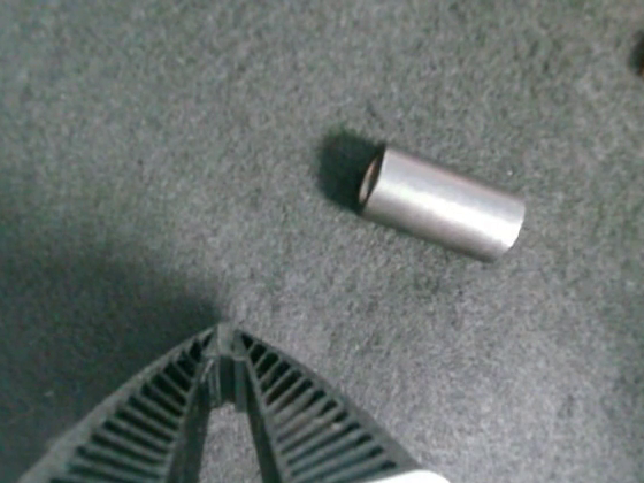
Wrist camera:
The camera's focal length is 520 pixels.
The sleeve — how long is it, in centimetres? 3.7 centimeters
How wide does the sleeve measure, in centimetres? 1.6 centimeters
For this image, determine the depth of the sleeve. Use centimetres. 11.7 centimeters
